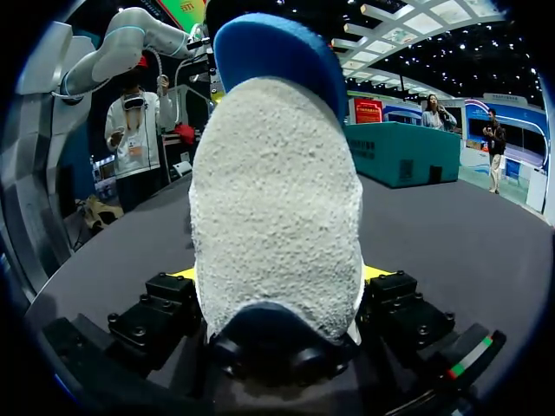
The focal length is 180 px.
what is distance of pixel (339, 165) to the camera
Use inches. A rough figure will do.
It's roughly 2 in from the lens.

farther from camera: pixel (137, 244) or pixel (172, 209)?
Pixel (172, 209) is further.

Ranking pixel (318, 204) and pixel (401, 165) by distance from the camera, which comes out farther?
That would be pixel (401, 165).

How far from pixel (318, 204) is pixel (137, 244), in inches? A rough figure will do.
Somewhere around 11 in.

